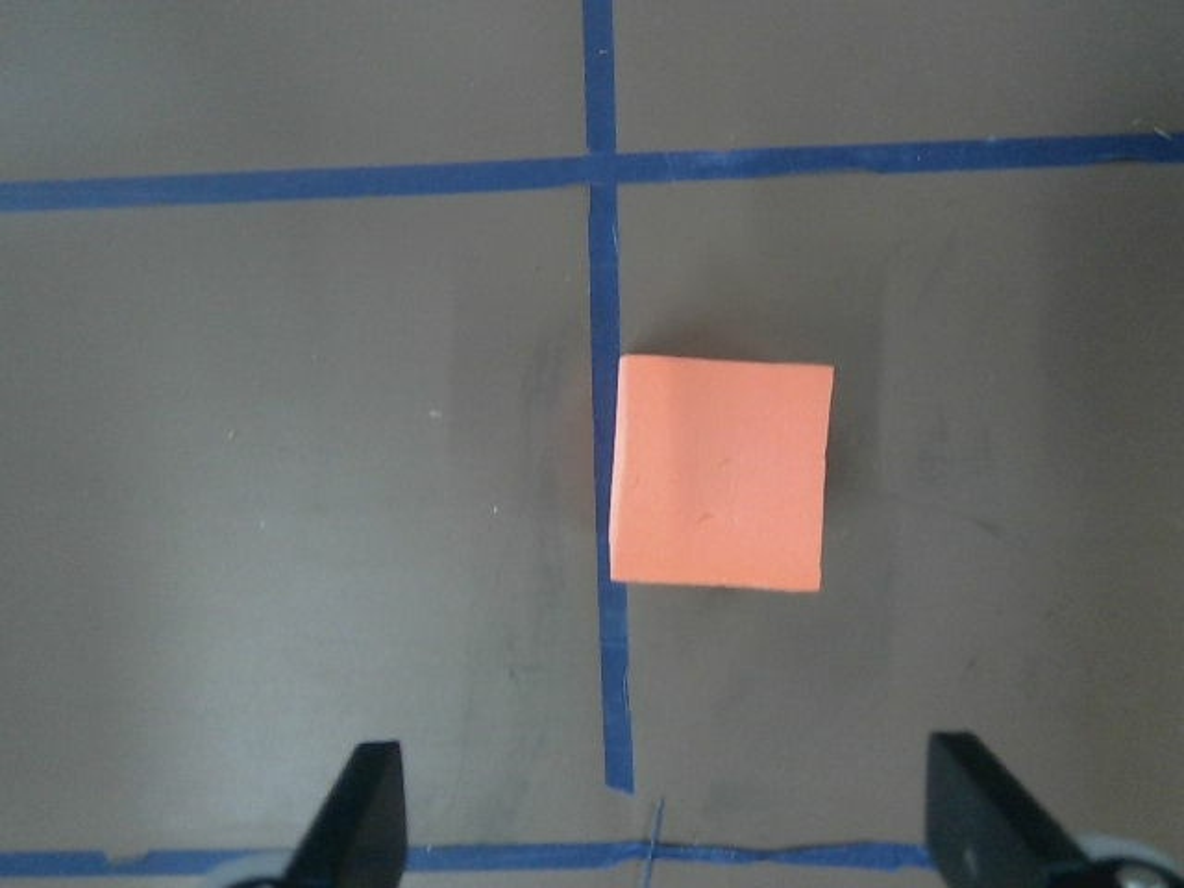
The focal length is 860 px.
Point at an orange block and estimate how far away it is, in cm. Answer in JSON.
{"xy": [722, 439], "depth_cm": 23.7}
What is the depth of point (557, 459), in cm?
29.7
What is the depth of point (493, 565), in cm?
30.2
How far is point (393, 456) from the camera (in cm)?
29.9
